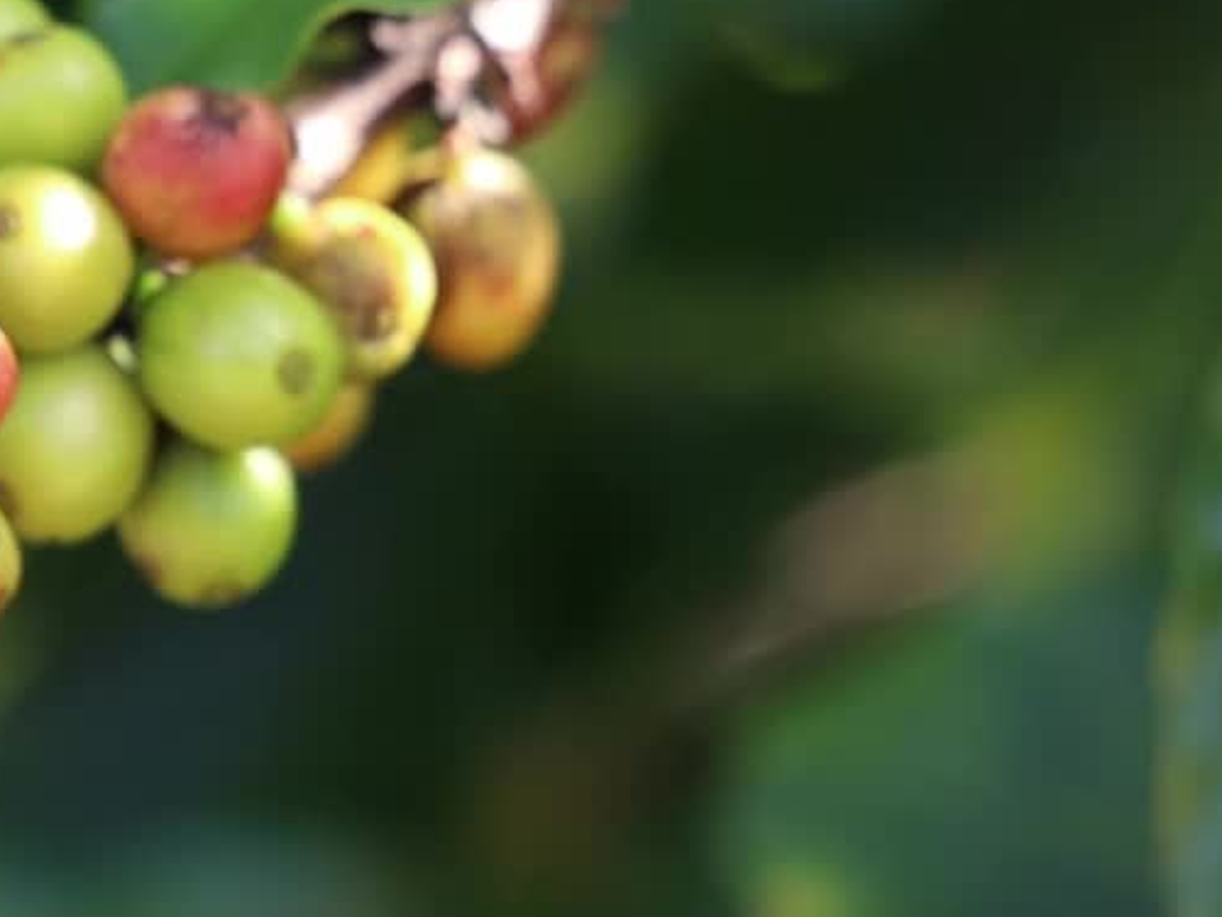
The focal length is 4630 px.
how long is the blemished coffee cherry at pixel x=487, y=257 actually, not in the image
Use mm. about 15 mm
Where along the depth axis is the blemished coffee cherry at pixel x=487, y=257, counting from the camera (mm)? about 324 mm
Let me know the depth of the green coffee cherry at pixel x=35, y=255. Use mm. about 307 mm
